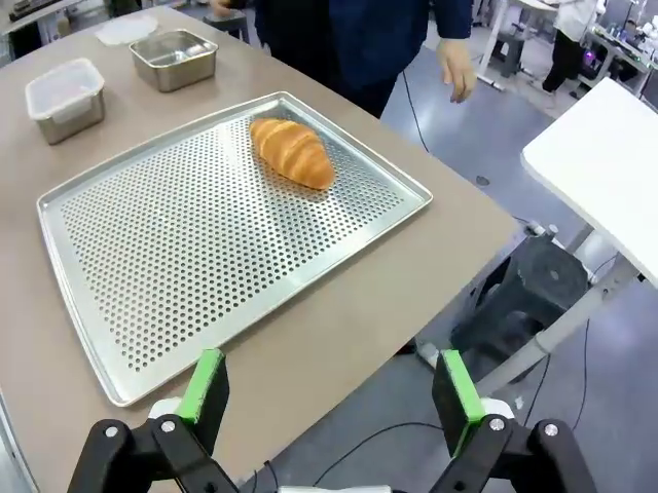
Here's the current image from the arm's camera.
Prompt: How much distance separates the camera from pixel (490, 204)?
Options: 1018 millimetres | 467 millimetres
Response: 467 millimetres

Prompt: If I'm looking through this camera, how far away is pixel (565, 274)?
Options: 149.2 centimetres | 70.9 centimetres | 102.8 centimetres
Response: 102.8 centimetres

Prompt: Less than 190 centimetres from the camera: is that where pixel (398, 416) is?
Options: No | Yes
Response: Yes

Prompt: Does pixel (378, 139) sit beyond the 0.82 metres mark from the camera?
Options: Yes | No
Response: No

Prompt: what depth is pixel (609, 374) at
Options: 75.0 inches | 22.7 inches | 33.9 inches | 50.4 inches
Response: 50.4 inches

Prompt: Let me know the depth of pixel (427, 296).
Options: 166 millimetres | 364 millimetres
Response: 364 millimetres

